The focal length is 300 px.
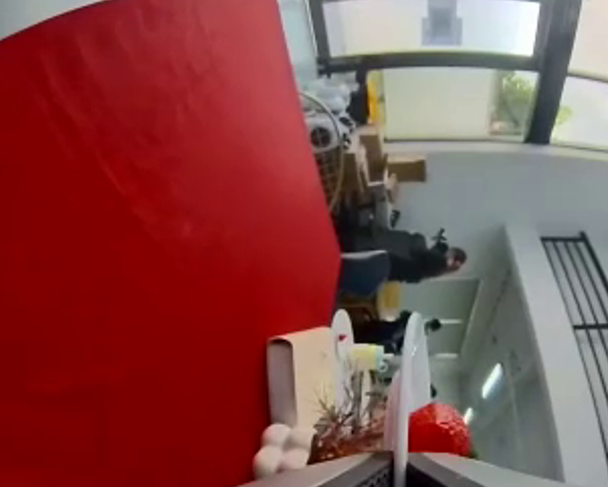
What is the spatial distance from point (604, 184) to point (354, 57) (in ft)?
11.874

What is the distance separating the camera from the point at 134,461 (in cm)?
21.4

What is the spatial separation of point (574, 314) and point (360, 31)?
4.170 m

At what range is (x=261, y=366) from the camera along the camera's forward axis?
0.449m

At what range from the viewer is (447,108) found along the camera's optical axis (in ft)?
11.194

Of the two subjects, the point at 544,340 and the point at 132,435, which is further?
the point at 544,340

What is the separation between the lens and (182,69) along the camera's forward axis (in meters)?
0.324

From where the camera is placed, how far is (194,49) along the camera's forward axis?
34.0 centimetres

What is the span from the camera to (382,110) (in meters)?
3.667

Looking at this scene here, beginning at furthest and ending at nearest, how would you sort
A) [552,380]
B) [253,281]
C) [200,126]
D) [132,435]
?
[552,380], [253,281], [200,126], [132,435]

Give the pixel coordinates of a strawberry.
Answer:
[439,429]

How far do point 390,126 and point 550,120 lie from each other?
2.036 meters

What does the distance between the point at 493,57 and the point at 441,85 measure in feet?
2.227

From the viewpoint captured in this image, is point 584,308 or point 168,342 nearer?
point 168,342

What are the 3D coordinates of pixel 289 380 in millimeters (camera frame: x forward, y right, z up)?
(452, -29, -210)

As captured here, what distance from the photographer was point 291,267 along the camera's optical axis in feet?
1.991

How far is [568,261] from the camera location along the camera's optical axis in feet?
10.739

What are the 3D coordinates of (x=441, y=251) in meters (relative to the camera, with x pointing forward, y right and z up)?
(3.023, 1.434, -0.051)
